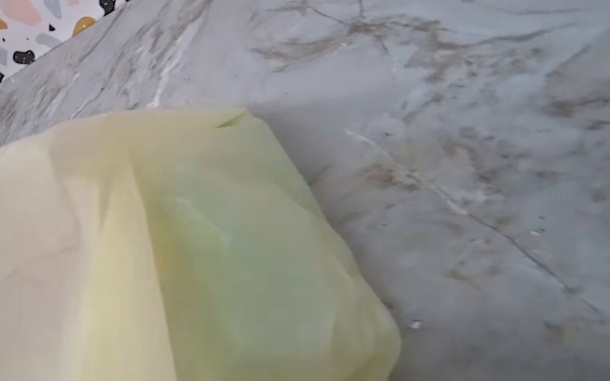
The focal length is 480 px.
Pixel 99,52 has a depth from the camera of 21.7in.
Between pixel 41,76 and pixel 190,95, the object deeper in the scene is pixel 41,76.
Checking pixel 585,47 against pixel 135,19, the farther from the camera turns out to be pixel 135,19.
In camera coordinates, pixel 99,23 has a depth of 23.5in.
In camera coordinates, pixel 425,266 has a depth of 9.4in.
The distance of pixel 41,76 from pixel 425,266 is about 23.2in.
